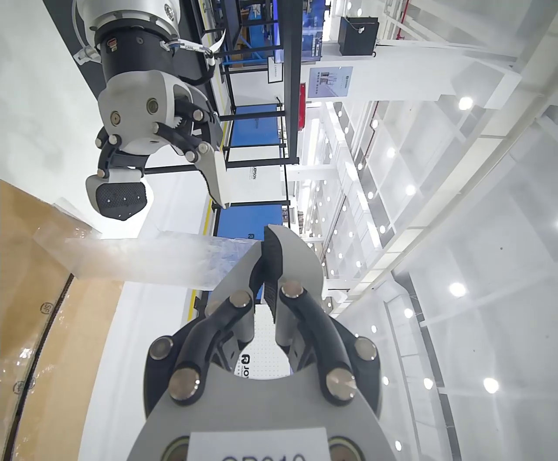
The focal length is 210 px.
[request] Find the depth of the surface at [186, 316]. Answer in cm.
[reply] Approximately 219.6 centimeters
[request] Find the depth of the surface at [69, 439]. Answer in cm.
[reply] Approximately 22.1 centimeters
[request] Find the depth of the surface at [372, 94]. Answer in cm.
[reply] Approximately 293.5 centimeters
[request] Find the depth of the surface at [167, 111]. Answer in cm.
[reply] Approximately 16.2 centimeters
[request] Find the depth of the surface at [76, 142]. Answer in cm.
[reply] Approximately 41.9 centimeters
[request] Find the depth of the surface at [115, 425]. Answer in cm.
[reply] Approximately 121.9 centimeters
